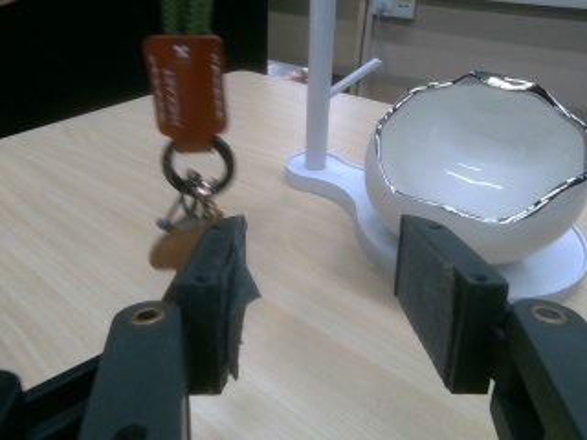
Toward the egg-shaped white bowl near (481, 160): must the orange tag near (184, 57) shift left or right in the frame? Right
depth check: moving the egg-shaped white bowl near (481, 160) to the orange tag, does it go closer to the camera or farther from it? Closer
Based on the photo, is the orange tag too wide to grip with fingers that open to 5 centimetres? No
